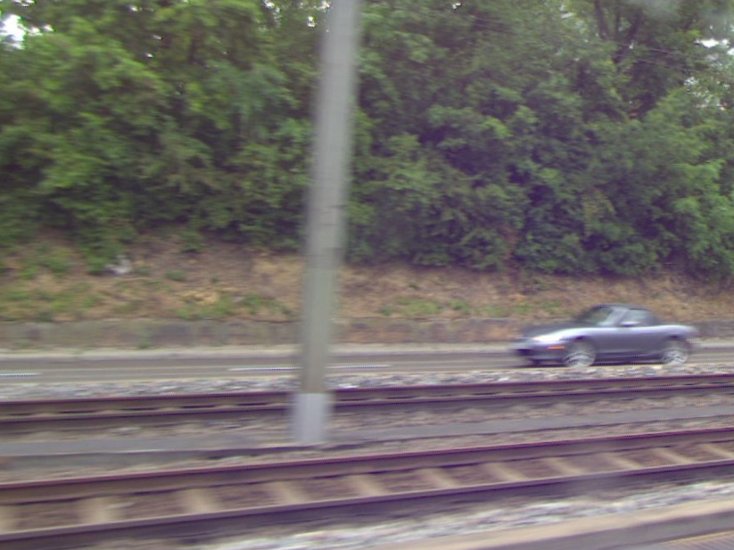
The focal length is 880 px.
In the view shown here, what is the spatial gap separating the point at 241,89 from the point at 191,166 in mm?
2069

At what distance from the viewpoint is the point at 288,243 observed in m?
22.2

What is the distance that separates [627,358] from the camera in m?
14.7

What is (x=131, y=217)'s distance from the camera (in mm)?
21361

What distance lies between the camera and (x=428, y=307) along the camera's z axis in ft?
71.2

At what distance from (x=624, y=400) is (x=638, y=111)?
1812 centimetres

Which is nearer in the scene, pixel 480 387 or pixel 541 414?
pixel 541 414

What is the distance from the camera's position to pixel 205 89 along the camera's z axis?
2132cm

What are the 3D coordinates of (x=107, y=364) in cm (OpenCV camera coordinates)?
(-397, 136, 1473)

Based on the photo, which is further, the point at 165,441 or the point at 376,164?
the point at 376,164

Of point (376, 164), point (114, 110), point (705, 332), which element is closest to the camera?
point (705, 332)

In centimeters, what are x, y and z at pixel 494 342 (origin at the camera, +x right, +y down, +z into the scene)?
(312, 160, 2120)

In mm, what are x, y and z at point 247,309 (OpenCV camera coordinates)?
(-2546, 740, 20188)

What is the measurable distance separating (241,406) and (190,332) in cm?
1010

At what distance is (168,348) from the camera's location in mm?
18752

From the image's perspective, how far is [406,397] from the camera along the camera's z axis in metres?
10.6

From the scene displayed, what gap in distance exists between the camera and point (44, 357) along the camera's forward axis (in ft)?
53.9

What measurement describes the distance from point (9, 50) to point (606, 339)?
551 inches

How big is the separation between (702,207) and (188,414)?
22628 mm

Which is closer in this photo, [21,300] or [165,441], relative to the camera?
[165,441]

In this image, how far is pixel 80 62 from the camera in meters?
20.3

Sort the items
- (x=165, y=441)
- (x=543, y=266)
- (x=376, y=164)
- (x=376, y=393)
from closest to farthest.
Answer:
(x=165, y=441), (x=376, y=393), (x=376, y=164), (x=543, y=266)

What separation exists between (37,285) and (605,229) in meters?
14.6
